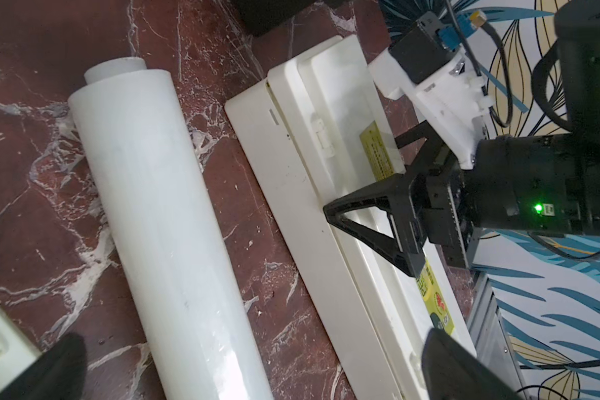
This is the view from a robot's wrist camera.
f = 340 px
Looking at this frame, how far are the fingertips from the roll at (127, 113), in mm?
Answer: 149
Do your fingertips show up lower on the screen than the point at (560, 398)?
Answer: no
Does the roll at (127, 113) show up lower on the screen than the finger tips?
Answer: no
